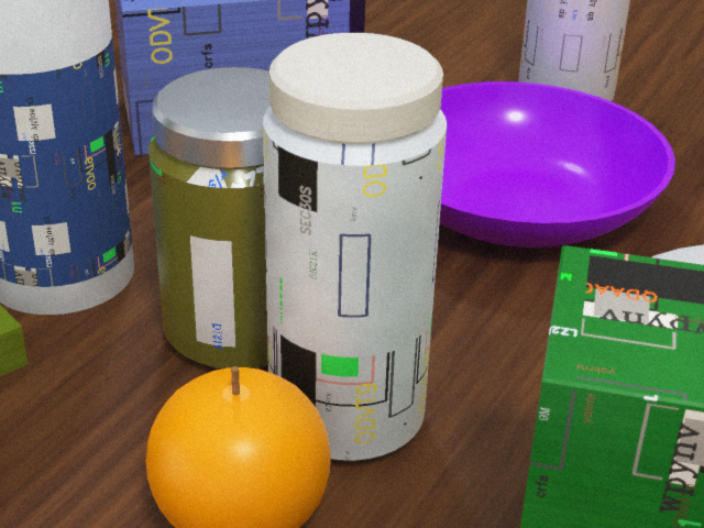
Prompt: How far off is the point at [113, 112] from the bowl at [546, 164]? Tell me briefly.
Response: roughly 9.5 inches

Prompt: Could you tell me how far apart the jar at [212, 215] and the point at [172, 153] really are? Tell me briefly.
Response: Looks like 1.1 inches.

Prompt: Looking at this photo, is the bowl at [546, 164] or the point at [172, 153] farther from where the picture was taken? Tell me briefly.
Response: Looks like the bowl at [546, 164].

Prompt: The jar at [212, 215] is how far from the camera? Tell me briefly.
Response: 17.0 inches or so.

